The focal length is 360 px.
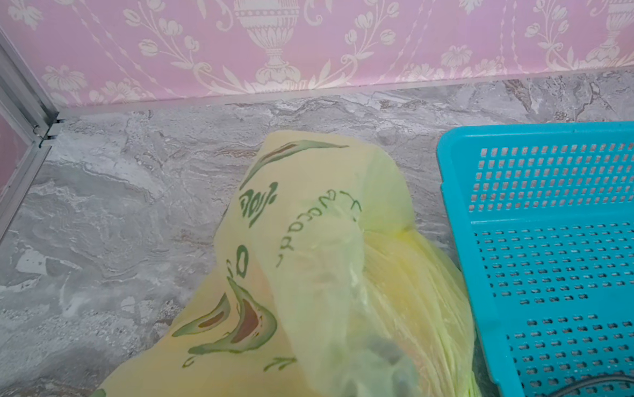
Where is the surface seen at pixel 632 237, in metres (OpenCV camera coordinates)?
(0.348, 0.042, 0.353)

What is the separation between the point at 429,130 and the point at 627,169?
232 mm

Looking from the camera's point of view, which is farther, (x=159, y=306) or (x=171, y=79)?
(x=171, y=79)

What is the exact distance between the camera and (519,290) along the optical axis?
337 mm

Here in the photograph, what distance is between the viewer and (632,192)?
1.144ft

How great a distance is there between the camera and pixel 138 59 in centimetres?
51.6

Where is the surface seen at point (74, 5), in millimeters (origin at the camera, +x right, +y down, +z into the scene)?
(-281, -216, 462)

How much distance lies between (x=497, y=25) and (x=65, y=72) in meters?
0.60

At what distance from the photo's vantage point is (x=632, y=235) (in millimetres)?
354

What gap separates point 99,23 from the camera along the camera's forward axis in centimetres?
47.8

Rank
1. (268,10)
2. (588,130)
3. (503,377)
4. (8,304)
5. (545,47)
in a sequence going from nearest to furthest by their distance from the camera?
(503,377) < (588,130) < (8,304) < (268,10) < (545,47)

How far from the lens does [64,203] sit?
447 millimetres

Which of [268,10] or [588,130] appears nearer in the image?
[588,130]

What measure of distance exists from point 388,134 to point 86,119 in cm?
39.4

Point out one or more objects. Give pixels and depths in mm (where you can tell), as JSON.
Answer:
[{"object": "basket", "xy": [594, 130], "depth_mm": 302}, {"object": "plastic bag", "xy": [259, 340]}]

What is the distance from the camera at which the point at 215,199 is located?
43.4 centimetres

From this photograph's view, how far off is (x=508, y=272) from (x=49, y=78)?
2.016ft

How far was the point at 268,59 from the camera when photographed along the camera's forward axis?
521mm
